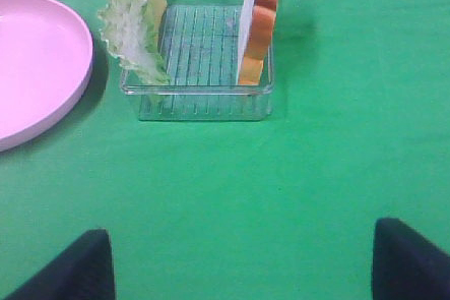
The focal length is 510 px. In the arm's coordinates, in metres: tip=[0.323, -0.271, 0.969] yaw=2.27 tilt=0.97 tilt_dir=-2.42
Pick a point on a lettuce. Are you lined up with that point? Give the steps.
Lettuce: at (128, 34)
Spot straight below the gripper: below the picture
Gap right in the picture ≈ -0.090 m
Gap up in the picture ≈ 0.275 m
Picture right, in the arm's axes = (cos(yaw), sin(yaw)) = (cos(2.27), sin(2.27)) = (-0.644, 0.765)
Picture up, in the arm's axes = (-sin(yaw), cos(yaw)) = (-0.765, -0.644)
Move = gap right × picture right + gap up × picture up = -0.090 × (-0.644, 0.765) + 0.275 × (-0.765, -0.644) = (-0.152, -0.246) m
New position = tip + move = (0.323, -0.271) + (-0.152, -0.246) = (0.171, -0.517) m
Distance to move = √((-0.152)² + (-0.246)²) = 0.289 m
Lined up (within 0.02 m)? 0.289 ≥ 0.02, so no
